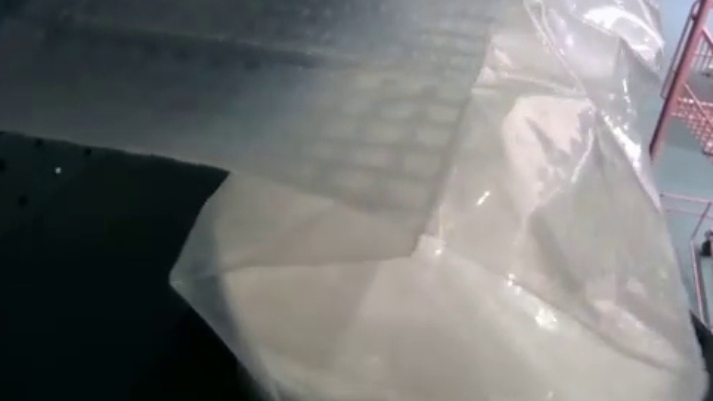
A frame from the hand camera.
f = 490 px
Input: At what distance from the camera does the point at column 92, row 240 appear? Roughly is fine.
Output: It's about 29 cm away.
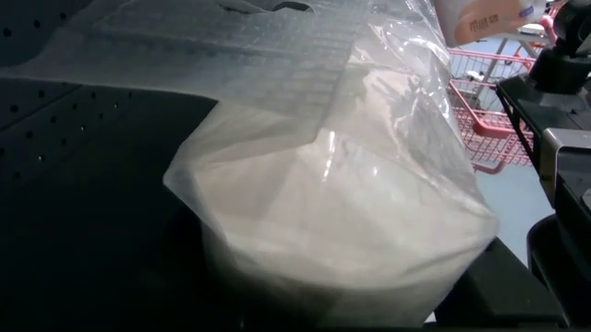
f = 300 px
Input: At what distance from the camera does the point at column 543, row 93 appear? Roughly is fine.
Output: It's about 48 cm away.
